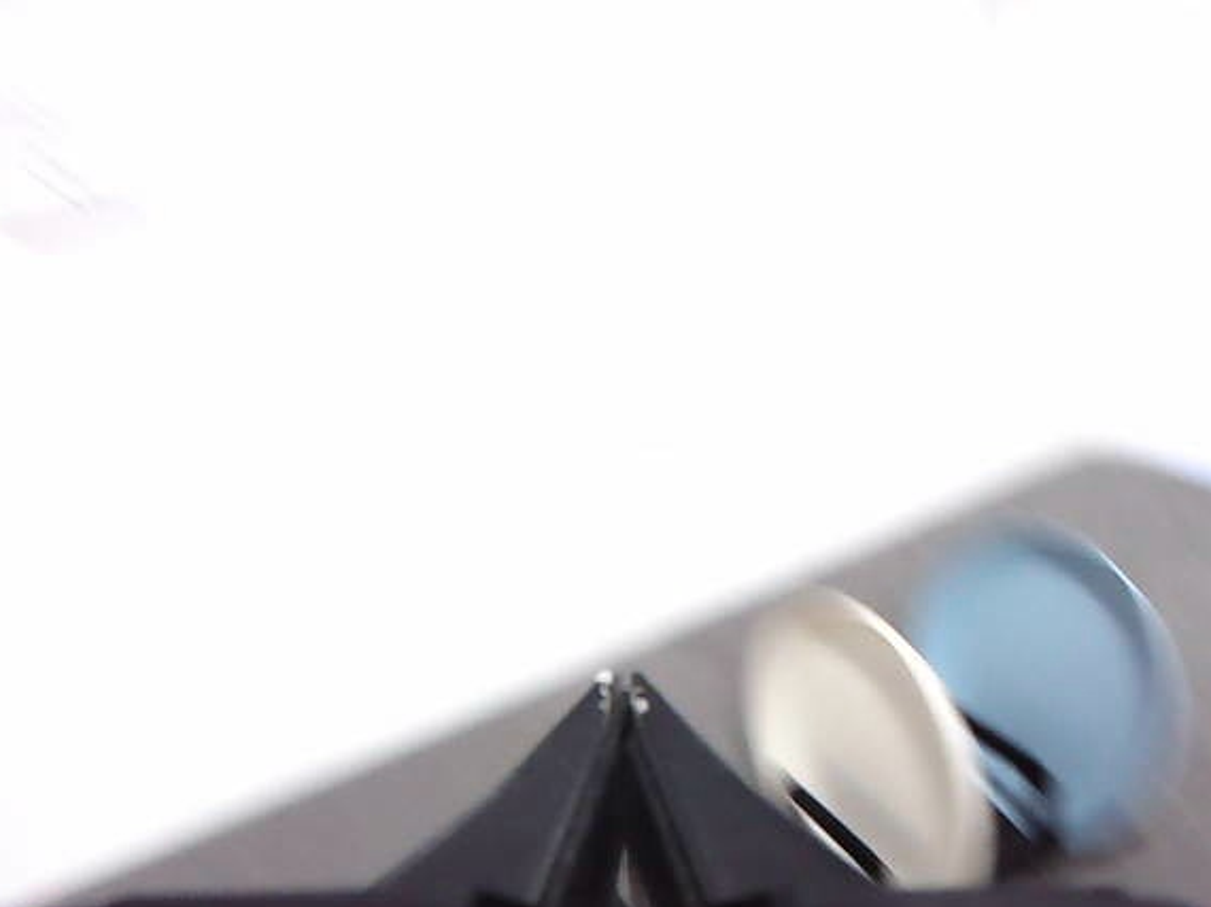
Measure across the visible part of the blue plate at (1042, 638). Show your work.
Actual size ≈ 15.2 cm
Edges: (978, 727), (1168, 632)
Apparent size = √((1168 - 978)² + (727 - 632)²) = 212 px
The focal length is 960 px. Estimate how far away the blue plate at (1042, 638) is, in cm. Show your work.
Distance = focal length × actual size / apparent size = 960 × 15.2 / 212 = 68.8 cm
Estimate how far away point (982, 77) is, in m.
0.994
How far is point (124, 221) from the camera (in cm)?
67.1
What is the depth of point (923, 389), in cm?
106.8
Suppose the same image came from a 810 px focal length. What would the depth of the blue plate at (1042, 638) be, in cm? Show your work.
Distance = focal length × actual size / apparent size = 810 × 15.2 / 212 = 58.1 cm
